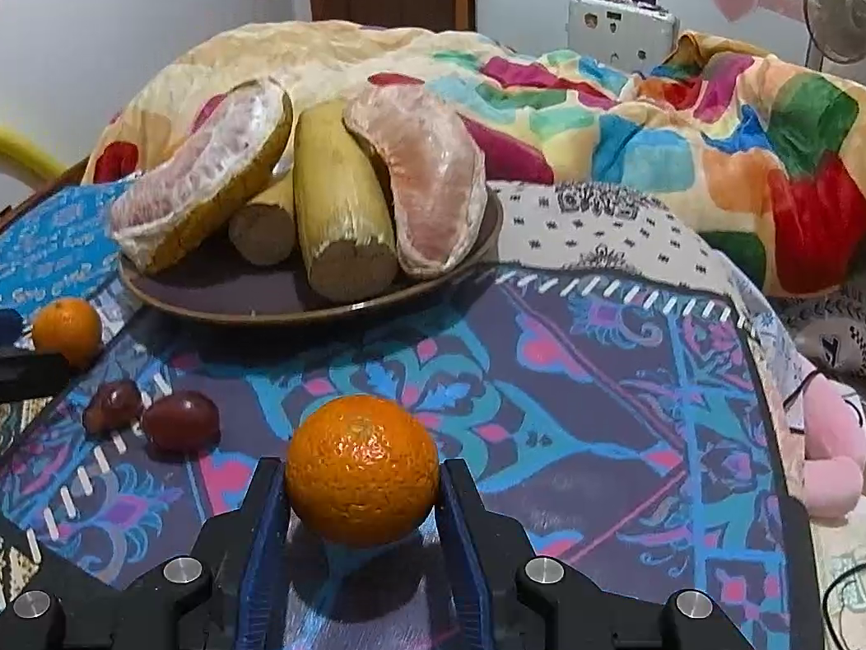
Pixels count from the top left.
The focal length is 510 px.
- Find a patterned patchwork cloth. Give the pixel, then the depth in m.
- (x=620, y=383), 0.171 metres
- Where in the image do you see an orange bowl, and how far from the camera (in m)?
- This photo doesn't show any orange bowl.
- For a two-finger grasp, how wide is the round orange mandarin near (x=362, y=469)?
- 0.034 metres, roughly.
